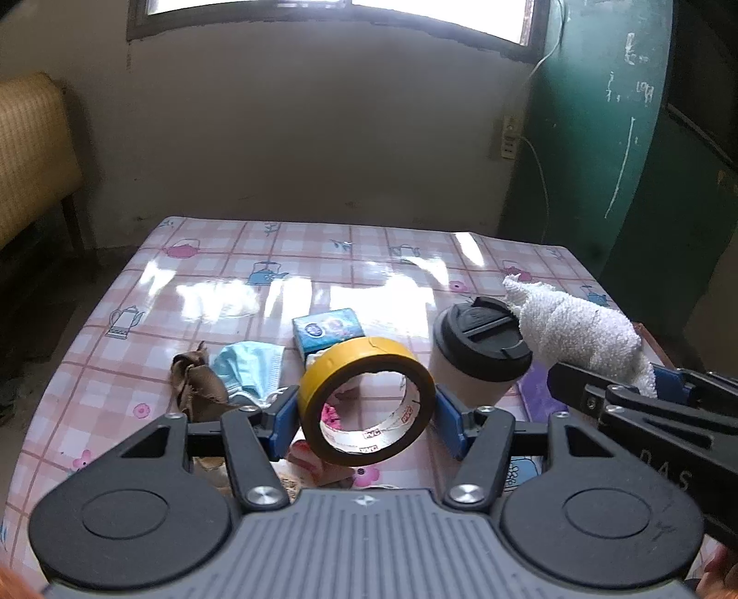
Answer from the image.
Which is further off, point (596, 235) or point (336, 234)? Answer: Point (596, 235) is further away.
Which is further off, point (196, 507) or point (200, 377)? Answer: Point (200, 377) is further away.
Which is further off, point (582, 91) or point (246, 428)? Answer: Point (582, 91) is further away.
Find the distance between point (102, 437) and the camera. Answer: Approximately 23.9 centimetres.
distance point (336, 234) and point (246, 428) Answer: Straight line: 52.2 centimetres.
